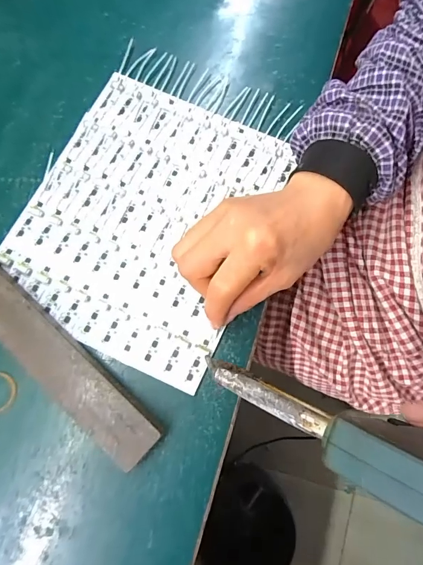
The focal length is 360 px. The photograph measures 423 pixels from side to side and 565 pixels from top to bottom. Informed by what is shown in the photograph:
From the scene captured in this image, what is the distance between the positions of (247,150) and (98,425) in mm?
252

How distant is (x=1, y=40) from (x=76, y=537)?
16.99 inches

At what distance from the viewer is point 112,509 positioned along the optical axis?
27.5 centimetres

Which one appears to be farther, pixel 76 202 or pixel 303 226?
pixel 76 202

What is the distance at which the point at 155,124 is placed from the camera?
1.097 ft

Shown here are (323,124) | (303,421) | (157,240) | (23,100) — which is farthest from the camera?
(23,100)

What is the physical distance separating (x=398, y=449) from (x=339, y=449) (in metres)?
0.03

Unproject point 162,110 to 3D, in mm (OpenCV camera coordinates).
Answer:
(-42, -159, 336)

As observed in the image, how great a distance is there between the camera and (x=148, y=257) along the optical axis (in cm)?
30.9

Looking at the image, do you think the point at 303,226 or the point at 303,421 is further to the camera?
the point at 303,226

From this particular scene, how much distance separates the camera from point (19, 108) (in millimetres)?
348

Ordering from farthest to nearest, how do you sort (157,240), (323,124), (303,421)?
(157,240) > (323,124) > (303,421)

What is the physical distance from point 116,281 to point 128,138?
13.1 centimetres

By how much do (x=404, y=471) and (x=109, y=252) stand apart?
25.7cm

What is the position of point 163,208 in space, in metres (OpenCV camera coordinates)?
(-0.038, -0.065, 0.316)

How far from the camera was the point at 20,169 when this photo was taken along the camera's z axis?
336 mm

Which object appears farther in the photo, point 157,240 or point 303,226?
point 157,240

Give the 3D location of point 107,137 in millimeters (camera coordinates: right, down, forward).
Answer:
(-90, -131, 335)

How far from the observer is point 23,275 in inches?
12.30

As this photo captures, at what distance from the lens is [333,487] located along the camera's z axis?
0.89 metres

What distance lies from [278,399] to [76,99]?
1.055 ft

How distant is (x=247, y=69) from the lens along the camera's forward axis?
1.113 ft

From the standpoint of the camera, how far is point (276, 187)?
1.024 ft
